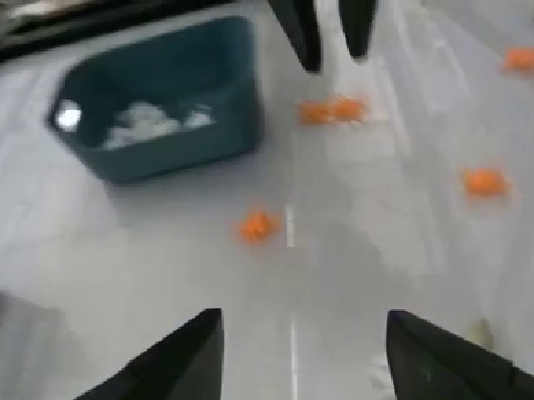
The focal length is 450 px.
Input: Suppose a robot drags the blue-grey bin @ 181,70 a little to the right. Relative to the image, is that away from the centre or toward the centre?
Output: toward the centre
Input: Which half of the photo would a careless crop have to discard to lose the orange spider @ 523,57, left or right?
Output: right
Input: Should a rope on the blue-grey bin @ 181,70 be pulled leftwards to centre it in the frame?
Output: no
